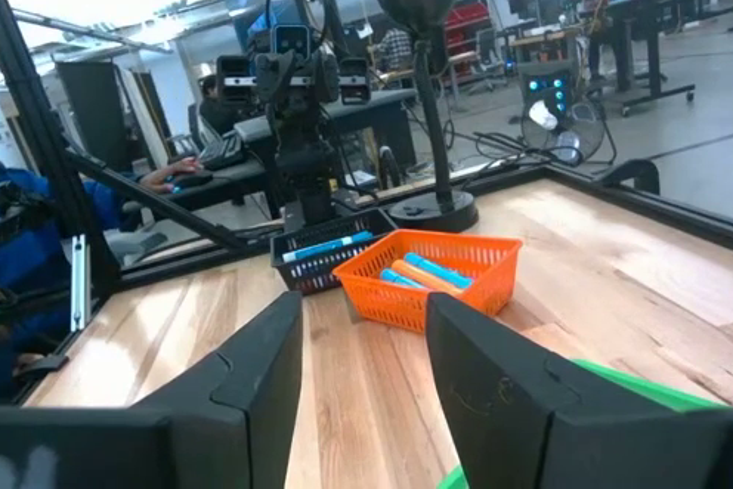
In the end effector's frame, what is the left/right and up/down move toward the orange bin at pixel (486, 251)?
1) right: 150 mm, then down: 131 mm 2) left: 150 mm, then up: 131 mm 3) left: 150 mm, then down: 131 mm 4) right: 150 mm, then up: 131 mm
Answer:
1
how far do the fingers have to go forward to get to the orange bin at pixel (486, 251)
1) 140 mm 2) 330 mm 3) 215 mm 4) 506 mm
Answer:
2
